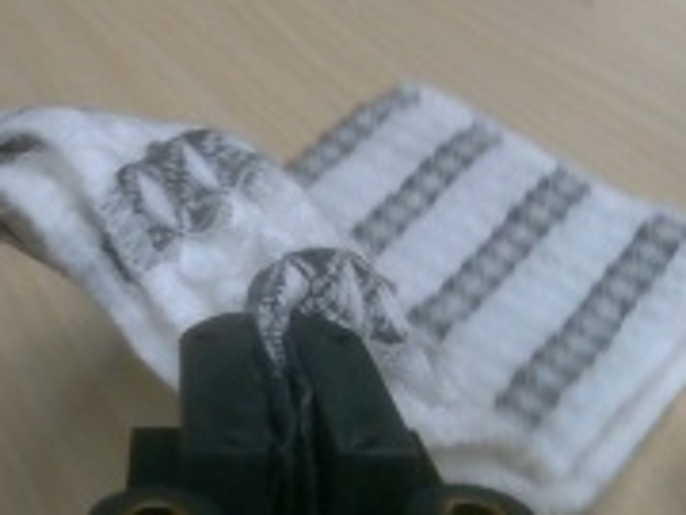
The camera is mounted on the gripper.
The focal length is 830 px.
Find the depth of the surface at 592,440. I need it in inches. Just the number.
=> 9.4
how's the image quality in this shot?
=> it's pretty blurry and low-res, so the fine details look soft.
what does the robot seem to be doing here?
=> it looks like the gripper is pinching a piece of cloth, maybe to fold or move it.
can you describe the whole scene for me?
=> a dark gripper at the bottom is holding onto a white cloth with gray patterned stripes. part of the cloth lies flat on the right, while the left part is bunched up and twisted. it's all on a light wood-look surface.
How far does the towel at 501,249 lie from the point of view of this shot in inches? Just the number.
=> 11.4
